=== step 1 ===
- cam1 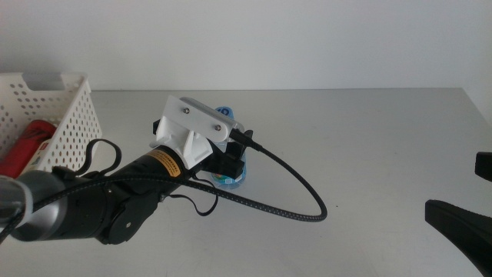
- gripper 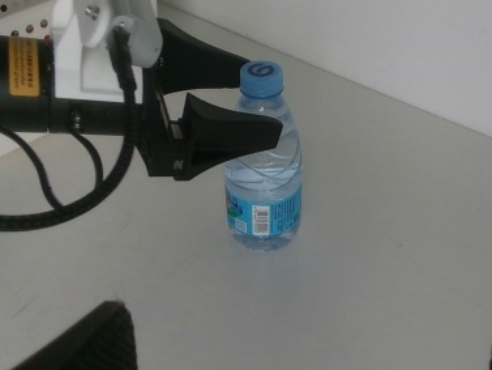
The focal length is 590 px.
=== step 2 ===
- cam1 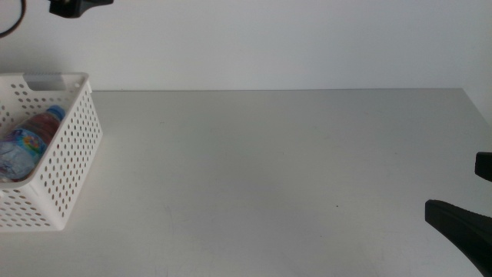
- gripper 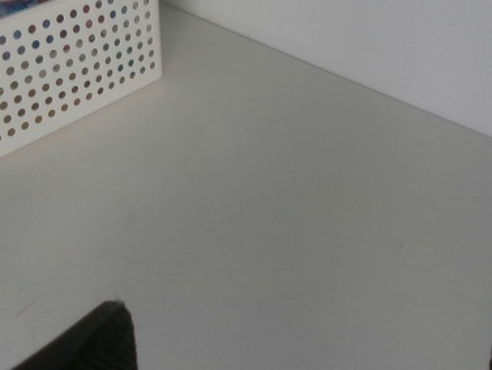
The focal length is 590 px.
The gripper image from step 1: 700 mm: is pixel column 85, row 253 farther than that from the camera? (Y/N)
N.
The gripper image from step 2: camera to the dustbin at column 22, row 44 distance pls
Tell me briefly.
Depth: 560 mm.
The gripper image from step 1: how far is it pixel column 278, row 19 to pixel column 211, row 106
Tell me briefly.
About 453 mm, straight-line.
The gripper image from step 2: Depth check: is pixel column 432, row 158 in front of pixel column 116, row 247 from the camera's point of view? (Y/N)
N.
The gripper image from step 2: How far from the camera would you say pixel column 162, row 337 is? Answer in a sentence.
Its depth is about 449 mm.
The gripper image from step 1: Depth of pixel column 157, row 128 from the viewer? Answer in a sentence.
I'd estimate 350 mm.
